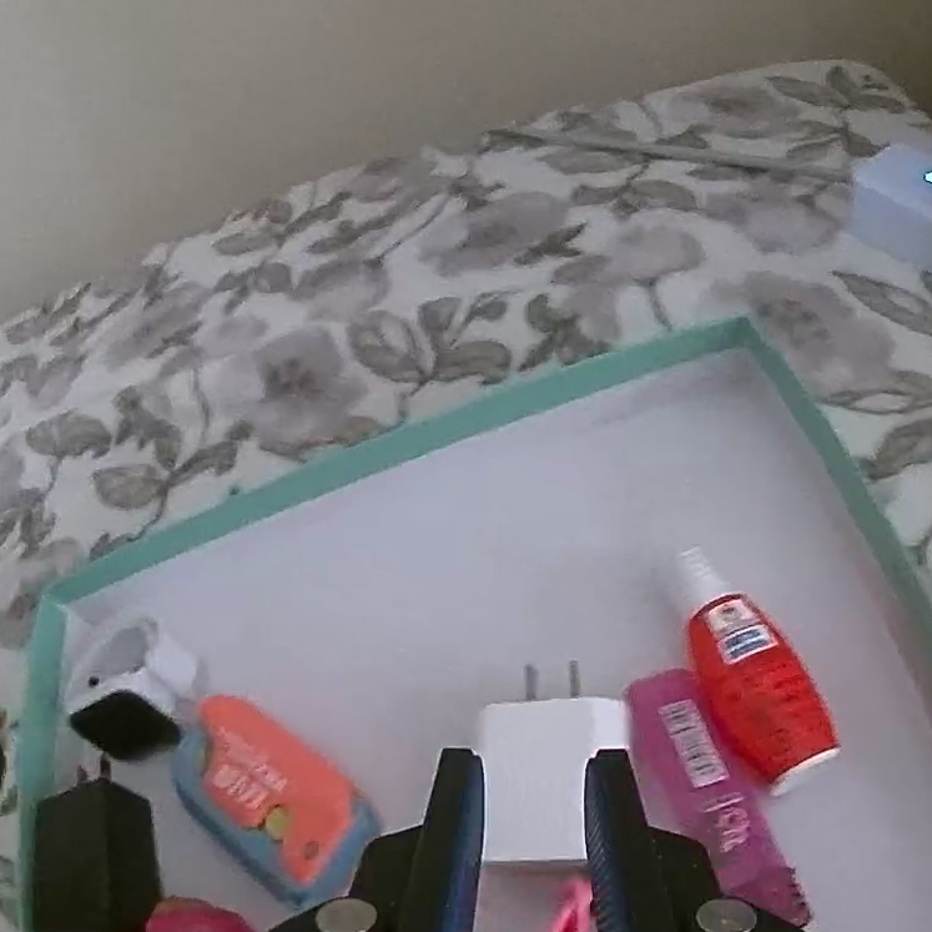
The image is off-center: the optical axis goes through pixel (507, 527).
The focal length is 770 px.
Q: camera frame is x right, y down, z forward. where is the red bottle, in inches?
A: 2.3, 1.2, 7.4
